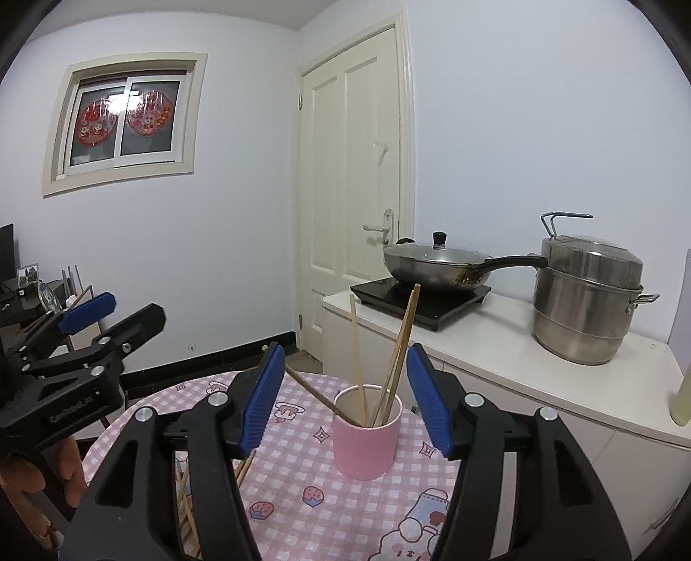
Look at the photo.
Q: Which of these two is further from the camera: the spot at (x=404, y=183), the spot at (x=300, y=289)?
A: spot at (x=300, y=289)
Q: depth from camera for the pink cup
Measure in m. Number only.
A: 0.247
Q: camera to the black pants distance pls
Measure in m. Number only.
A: Not in the image.
